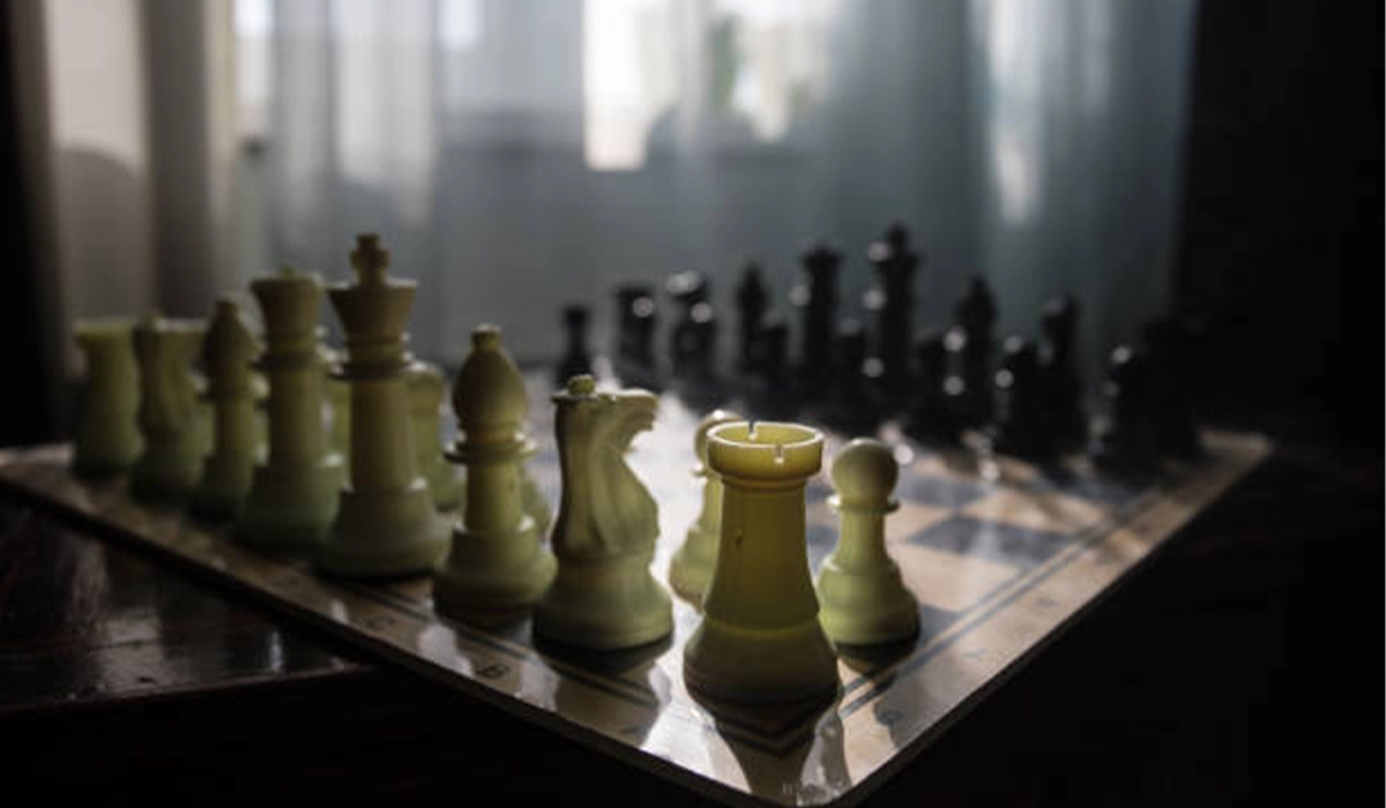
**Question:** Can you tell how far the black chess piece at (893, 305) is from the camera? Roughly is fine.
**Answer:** About 958 millimetres.

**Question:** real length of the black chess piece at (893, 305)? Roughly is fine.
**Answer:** That's around 90 millimetres.

